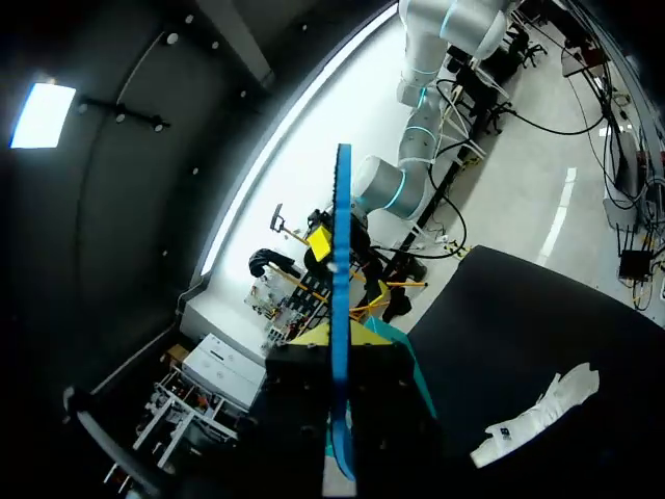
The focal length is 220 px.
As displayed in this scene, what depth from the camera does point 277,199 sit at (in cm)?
315.1

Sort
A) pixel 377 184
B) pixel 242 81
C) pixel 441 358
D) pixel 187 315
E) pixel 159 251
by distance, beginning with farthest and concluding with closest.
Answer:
pixel 187 315, pixel 159 251, pixel 242 81, pixel 441 358, pixel 377 184

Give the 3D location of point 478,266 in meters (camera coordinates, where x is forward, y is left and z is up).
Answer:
(0.570, -0.423, -0.075)

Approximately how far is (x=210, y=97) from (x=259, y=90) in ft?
2.622

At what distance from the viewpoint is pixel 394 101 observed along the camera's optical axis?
9.219 feet

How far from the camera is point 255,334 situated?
3346 mm

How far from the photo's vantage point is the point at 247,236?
10.807 feet

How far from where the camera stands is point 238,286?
11.391 ft

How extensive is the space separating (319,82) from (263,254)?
2556 millimetres

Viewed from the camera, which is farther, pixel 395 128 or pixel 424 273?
pixel 395 128

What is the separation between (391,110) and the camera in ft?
9.308

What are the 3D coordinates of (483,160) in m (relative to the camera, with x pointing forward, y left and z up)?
(2.323, -1.924, 1.093)

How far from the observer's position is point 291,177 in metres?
3.082

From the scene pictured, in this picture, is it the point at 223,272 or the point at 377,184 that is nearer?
the point at 377,184

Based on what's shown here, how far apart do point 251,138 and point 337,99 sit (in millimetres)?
1412

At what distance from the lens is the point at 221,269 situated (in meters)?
3.454

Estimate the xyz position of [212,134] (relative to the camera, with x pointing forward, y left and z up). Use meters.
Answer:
(2.509, 1.856, 1.566)

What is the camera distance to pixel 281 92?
256.6 cm

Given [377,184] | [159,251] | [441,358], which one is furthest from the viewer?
[159,251]

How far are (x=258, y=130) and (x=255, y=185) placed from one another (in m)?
0.865

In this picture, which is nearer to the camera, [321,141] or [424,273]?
[424,273]

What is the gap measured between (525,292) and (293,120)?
3235 millimetres

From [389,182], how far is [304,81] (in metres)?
3.032
